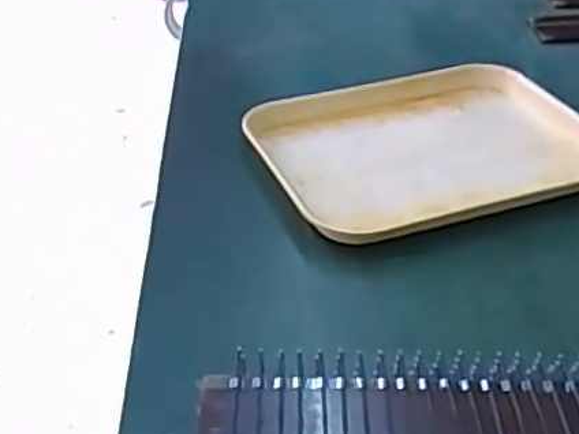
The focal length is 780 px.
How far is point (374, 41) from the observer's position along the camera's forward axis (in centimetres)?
93.1

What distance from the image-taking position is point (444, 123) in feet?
2.53

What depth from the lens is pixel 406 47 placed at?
0.93 meters

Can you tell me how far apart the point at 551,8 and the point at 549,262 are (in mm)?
520

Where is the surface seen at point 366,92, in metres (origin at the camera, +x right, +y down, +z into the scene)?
(0.077, -0.125, 0.789)

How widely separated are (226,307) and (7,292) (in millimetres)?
1286

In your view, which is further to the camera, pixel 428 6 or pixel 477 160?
pixel 428 6

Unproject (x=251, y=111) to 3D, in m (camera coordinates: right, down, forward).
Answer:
(-0.036, -0.101, 0.744)

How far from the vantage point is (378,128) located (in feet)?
2.52

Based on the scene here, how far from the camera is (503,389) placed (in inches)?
17.81

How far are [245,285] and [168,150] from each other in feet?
0.58

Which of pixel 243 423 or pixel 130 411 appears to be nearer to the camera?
pixel 243 423

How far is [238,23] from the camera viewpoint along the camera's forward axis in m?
0.93

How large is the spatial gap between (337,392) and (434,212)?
22.5cm

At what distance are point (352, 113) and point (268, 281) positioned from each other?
0.25 m

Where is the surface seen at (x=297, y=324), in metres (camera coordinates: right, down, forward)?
(0.005, 0.079, 0.575)

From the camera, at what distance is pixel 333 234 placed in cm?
60.7

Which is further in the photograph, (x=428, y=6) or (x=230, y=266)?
(x=428, y=6)

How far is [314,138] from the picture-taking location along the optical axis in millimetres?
742

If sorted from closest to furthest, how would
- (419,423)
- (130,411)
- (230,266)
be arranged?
(419,423), (130,411), (230,266)

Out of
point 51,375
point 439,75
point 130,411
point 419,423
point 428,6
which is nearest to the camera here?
point 419,423

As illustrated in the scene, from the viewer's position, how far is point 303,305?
587 mm

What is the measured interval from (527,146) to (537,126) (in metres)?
0.04
